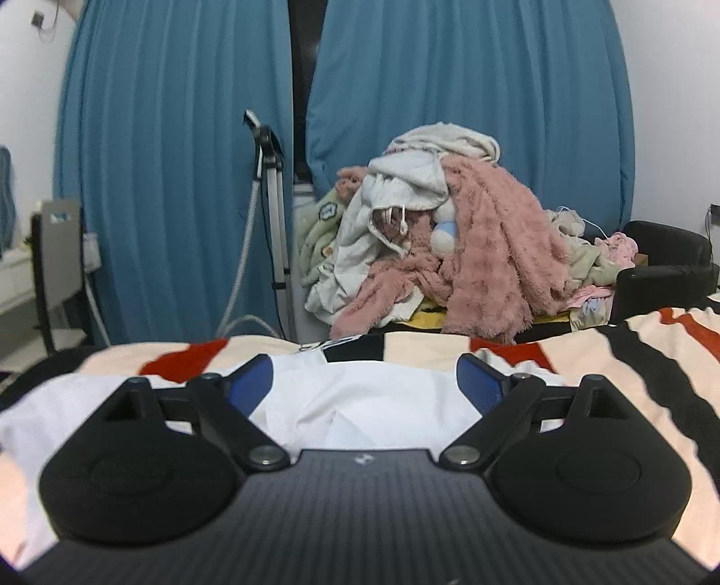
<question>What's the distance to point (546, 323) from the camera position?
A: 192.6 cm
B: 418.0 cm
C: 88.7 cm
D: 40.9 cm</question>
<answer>C</answer>
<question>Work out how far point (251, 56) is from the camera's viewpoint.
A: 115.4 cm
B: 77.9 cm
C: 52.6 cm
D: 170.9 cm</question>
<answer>A</answer>
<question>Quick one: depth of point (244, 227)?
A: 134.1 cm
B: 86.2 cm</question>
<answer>A</answer>
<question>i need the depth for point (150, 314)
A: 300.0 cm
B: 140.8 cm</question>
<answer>B</answer>
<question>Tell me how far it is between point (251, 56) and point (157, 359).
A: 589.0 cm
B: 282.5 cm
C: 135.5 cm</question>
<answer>C</answer>
